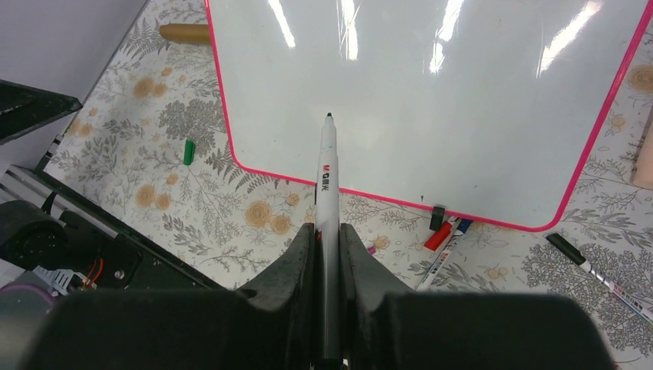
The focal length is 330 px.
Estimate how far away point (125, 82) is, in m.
0.64
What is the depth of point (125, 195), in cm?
56.5
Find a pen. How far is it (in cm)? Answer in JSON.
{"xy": [563, 246], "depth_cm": 36.8}
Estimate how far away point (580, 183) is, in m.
0.39
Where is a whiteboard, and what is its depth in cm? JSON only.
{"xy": [461, 85], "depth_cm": 32.1}
